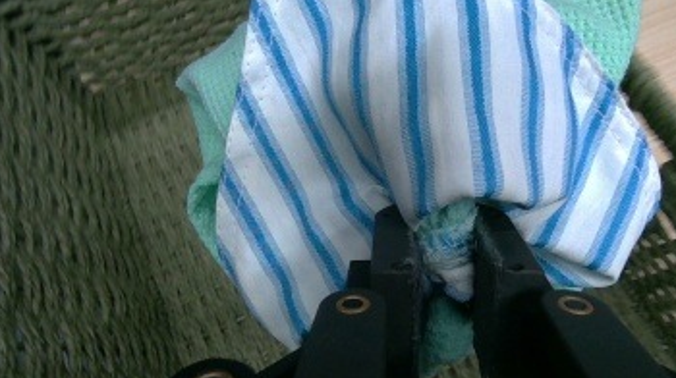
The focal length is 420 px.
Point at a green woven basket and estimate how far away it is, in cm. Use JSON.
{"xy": [118, 307], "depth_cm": 21.0}
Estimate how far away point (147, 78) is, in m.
0.300
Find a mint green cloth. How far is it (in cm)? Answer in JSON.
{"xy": [595, 4], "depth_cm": 10.8}
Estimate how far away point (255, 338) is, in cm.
24.2
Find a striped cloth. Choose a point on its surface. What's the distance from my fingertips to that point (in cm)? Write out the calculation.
Where the fingertips would meet: at (437, 240), depth ~ 11.4 cm
Striped cloth: at (427, 99), depth ~ 8.5 cm
Forward = object depth - fingertip depth = 8.5 - 11.4 = -2.9 cm
Right of the fingertips ~ -0.4 cm
Down from the fingertips ~ -3.0 cm
Distance = sqrt(forward**2 + right**2 + down**2) = sqrt((-2.9)**2 + (-0.4)**2 + (-3.0)**2) = 4.2 cm
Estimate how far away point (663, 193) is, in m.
0.186
